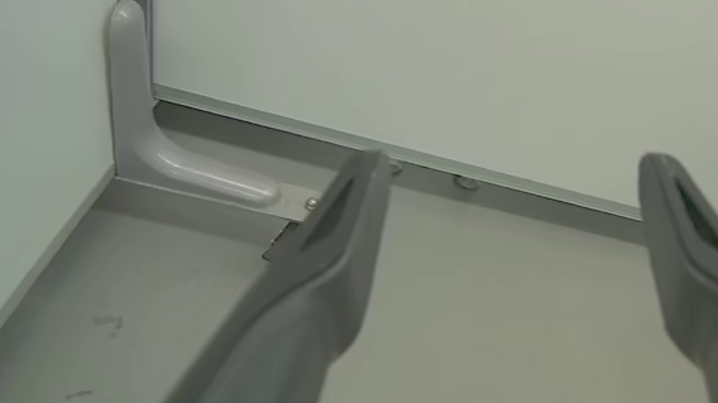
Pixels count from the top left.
- the point at (x=588, y=10) camera distance: 58.9 cm
- depth at the point at (x=336, y=389): 61.3 cm
- measured distance the point at (x=53, y=46) to the point at (x=36, y=92): 3.5 cm
- Distance (the point at (x=273, y=17), the point at (x=336, y=389)): 38.0 cm
- the point at (x=273, y=17) or the point at (x=622, y=267) in front: The point at (x=273, y=17)
